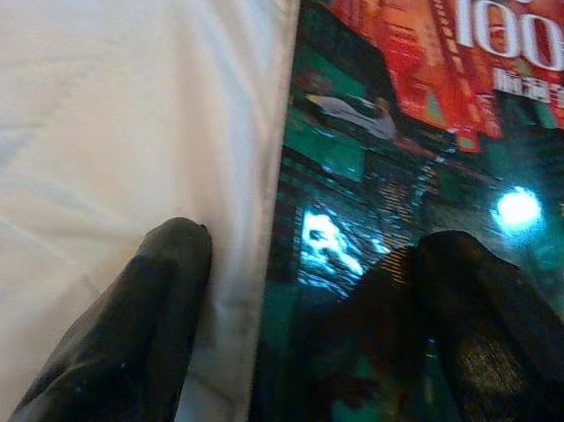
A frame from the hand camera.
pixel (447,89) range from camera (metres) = 0.122
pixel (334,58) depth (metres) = 0.118
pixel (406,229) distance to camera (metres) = 0.107
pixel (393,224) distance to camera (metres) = 0.106
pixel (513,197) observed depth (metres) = 0.115
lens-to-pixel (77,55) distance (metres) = 0.110
